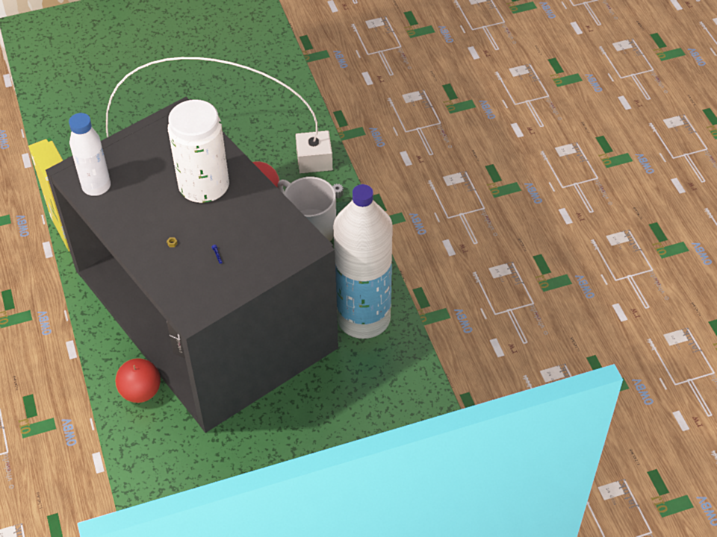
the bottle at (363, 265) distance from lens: 1.91 meters
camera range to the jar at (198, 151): 1.81 meters
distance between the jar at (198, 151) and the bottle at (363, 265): 0.30 meters
